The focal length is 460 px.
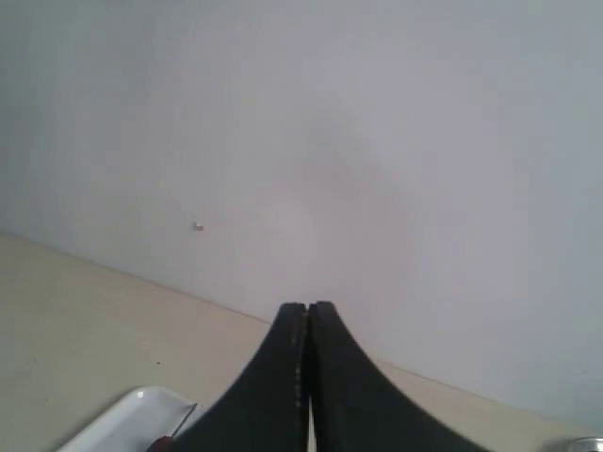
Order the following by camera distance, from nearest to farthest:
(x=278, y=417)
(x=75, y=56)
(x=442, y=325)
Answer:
(x=278, y=417)
(x=442, y=325)
(x=75, y=56)

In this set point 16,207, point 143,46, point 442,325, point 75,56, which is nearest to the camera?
point 442,325

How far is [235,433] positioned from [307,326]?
38 mm

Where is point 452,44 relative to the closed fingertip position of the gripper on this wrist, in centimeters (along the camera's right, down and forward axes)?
(16.2, -20.8, 38.0)

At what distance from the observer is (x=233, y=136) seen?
64.6 centimetres

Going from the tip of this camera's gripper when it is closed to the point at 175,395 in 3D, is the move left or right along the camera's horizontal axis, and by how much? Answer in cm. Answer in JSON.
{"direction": "left", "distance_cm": 14.5}

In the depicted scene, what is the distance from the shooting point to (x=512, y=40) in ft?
1.569

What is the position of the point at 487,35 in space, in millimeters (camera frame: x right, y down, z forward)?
(195, -178, 485)

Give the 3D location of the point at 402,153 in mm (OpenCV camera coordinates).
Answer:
(124, -65, 558)

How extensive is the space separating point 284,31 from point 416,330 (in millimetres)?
422

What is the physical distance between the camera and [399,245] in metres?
0.596

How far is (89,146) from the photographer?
0.758 m

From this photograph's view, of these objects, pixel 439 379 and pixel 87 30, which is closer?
pixel 439 379

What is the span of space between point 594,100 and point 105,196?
69.8 cm

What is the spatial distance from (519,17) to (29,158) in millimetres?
785

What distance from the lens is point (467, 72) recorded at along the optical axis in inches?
19.81

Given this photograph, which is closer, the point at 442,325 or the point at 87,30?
the point at 442,325

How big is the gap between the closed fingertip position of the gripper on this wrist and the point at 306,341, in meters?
0.025

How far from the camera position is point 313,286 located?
670 millimetres

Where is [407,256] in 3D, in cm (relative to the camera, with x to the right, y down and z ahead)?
(13.9, 6.3, 59.7)

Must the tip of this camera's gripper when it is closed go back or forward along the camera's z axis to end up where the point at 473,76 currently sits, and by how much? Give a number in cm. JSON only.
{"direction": "forward", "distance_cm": 38.2}

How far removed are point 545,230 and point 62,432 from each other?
21.99 inches

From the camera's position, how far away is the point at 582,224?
1.658ft

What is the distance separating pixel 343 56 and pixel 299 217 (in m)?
0.219

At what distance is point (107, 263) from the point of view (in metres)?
0.827

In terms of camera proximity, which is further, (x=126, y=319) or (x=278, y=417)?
(x=126, y=319)

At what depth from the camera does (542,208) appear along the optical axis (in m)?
0.516
